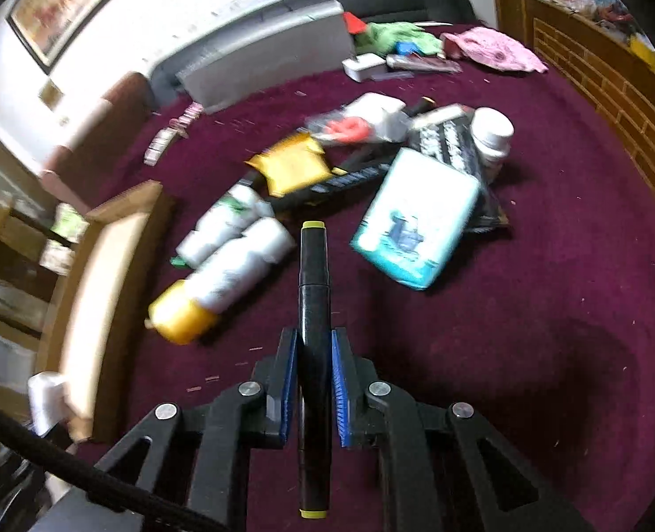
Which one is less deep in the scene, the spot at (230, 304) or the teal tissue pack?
teal tissue pack

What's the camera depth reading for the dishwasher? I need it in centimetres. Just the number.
dishwasher not found

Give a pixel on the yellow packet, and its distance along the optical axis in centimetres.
(295, 164), 21.6 cm

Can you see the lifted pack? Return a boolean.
false

